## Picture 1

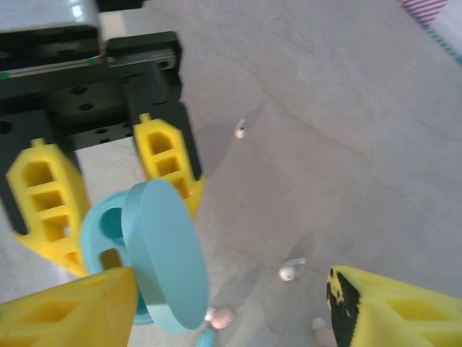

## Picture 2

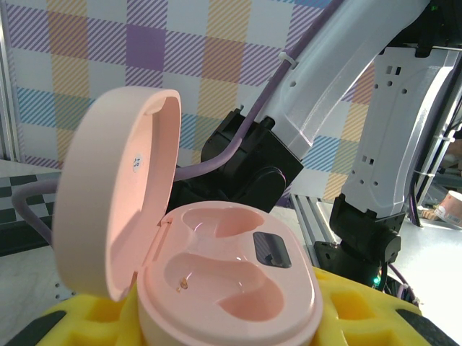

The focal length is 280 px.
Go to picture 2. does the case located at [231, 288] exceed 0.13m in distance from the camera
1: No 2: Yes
1
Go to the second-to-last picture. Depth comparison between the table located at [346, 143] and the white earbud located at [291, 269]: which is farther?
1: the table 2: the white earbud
1
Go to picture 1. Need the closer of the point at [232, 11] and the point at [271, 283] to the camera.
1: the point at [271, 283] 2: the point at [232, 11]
1
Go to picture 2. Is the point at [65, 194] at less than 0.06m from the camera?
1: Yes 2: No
1
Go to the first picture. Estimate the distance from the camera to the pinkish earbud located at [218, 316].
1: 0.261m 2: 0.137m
1
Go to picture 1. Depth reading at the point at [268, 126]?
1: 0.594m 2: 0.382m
2
